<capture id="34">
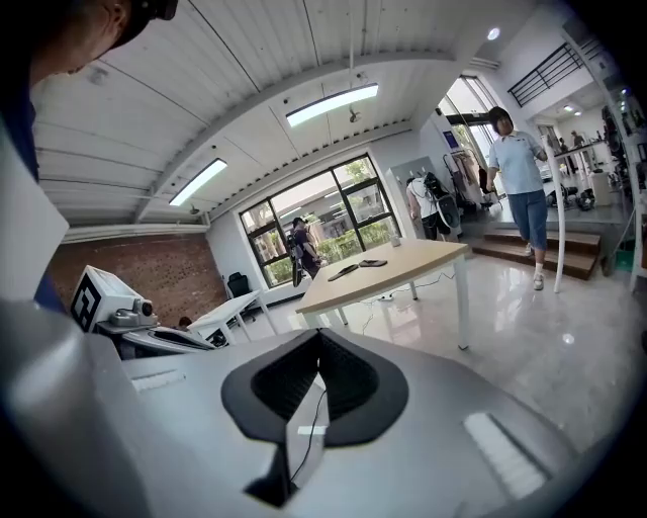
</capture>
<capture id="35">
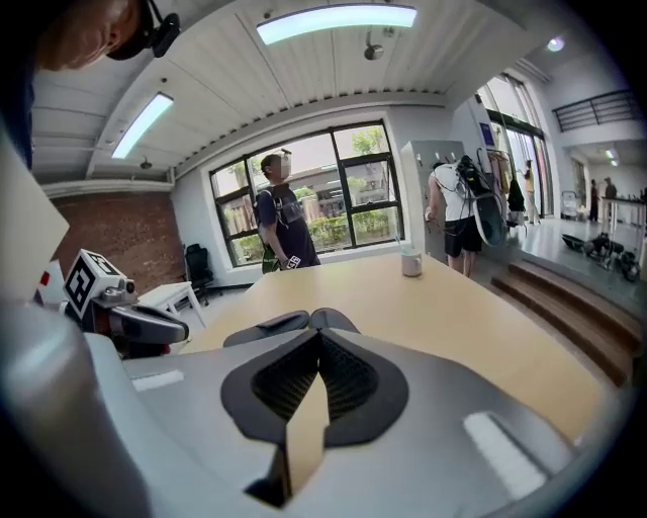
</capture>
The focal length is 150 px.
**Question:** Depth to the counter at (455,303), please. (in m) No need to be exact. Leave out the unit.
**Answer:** 0.3

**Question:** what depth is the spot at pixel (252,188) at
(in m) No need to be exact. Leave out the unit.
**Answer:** 2.5

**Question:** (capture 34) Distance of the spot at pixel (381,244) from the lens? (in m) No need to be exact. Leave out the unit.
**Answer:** 3.3

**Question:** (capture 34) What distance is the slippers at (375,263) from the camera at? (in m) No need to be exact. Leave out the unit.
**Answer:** 1.0

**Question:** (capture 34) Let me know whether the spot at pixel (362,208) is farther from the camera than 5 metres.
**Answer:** No

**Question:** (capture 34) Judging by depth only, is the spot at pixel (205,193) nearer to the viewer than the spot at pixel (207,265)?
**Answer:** Yes

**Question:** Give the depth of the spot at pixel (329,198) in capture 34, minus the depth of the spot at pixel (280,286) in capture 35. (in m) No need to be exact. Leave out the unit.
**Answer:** 2.5

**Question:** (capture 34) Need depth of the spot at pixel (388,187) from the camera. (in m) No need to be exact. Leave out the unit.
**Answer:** 2.8

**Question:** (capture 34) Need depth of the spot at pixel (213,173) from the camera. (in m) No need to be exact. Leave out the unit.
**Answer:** 1.6

